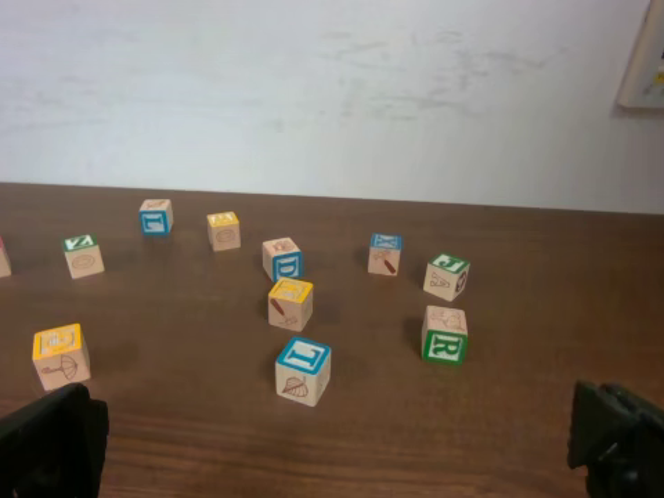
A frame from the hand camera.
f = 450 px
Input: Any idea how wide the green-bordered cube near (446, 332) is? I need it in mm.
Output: Roughly 33 mm.
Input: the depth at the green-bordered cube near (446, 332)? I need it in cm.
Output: Roughly 34.4 cm.
